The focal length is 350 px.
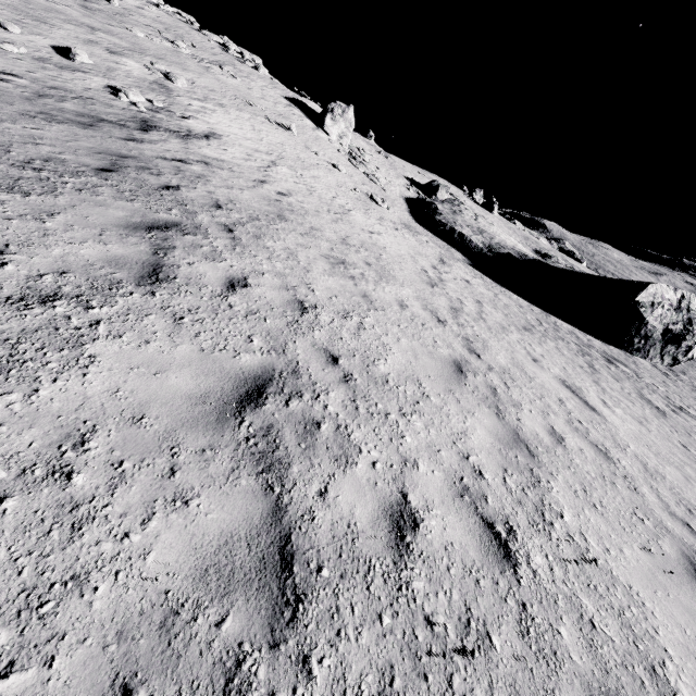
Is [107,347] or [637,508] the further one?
[637,508]

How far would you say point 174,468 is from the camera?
8.93 feet

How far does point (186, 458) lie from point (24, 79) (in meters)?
14.9

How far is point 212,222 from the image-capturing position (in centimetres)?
713

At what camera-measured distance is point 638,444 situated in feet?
24.1

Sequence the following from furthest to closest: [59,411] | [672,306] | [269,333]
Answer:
[672,306], [269,333], [59,411]

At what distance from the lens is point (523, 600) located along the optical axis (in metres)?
2.94

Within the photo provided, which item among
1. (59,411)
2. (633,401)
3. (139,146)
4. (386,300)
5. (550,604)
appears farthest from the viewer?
(633,401)

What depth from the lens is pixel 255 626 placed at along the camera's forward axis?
2119 mm

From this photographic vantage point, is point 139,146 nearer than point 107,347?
No

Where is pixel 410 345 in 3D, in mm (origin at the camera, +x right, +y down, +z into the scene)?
(1153, -50, 6418)

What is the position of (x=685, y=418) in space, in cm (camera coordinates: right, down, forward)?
(1236, 257, 1274)

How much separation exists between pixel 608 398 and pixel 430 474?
342 inches

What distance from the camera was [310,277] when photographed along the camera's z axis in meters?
6.99

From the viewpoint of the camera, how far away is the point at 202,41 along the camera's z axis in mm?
31500

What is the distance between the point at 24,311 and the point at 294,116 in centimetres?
3195

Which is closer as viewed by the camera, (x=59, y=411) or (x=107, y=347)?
(x=59, y=411)

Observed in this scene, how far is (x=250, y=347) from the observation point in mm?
4316

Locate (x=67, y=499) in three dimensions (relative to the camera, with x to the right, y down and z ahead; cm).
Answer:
(-183, 99, 228)

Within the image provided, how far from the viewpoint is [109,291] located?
13.5 ft

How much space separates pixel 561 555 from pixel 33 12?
27825 mm

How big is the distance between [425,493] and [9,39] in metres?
20.7

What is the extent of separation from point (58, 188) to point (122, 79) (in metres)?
14.5
